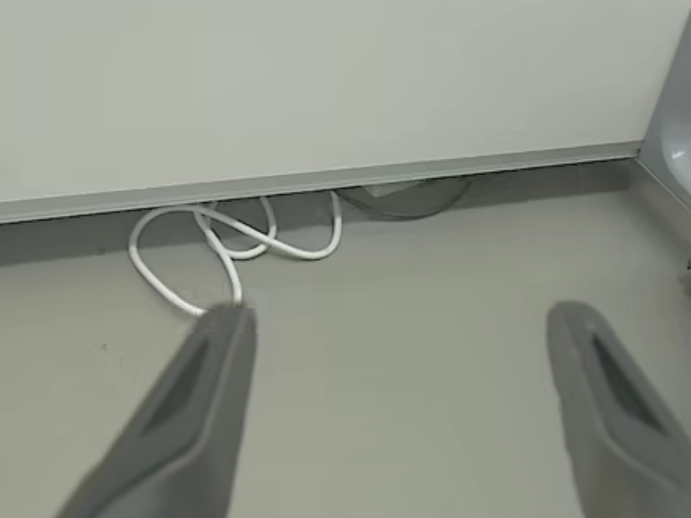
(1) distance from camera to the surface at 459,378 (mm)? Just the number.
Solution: 632
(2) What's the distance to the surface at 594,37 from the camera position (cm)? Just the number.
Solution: 68
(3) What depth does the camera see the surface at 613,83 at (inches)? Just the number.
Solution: 28
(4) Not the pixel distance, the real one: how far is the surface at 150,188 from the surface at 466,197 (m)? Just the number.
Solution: 0.33
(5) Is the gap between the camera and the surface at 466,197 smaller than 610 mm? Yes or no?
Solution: No
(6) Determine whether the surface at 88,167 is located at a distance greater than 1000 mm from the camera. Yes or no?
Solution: No
